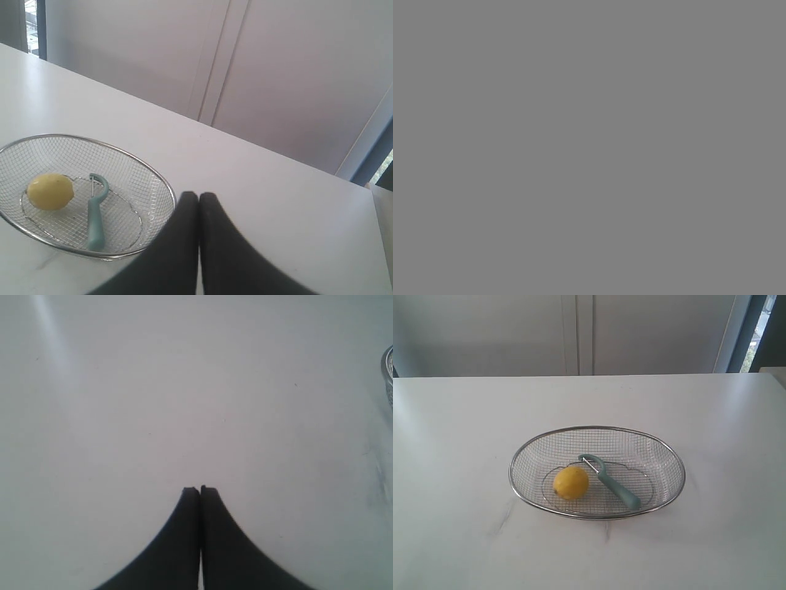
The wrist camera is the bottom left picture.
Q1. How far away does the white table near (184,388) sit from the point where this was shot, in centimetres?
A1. Around 39 cm

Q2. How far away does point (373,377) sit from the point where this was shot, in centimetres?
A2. Around 42 cm

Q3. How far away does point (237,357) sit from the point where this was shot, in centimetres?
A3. Around 45 cm

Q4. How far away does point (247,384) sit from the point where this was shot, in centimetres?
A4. Around 40 cm

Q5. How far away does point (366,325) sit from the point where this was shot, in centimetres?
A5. Around 54 cm

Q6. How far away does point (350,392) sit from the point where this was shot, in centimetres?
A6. Around 39 cm

